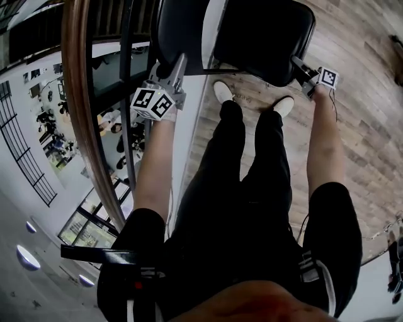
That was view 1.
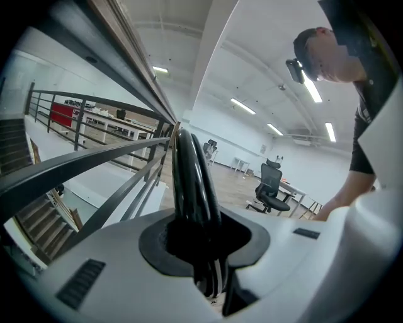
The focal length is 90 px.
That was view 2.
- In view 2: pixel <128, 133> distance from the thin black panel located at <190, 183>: 4.8 m
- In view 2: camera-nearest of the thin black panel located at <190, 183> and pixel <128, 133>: the thin black panel located at <190, 183>
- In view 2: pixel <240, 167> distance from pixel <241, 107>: 3.5 m
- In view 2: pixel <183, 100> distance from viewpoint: 4.1 m
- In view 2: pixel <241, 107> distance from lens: 4.2 m
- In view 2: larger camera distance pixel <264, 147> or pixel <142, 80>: pixel <264, 147>
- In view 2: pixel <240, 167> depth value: 5.6 m
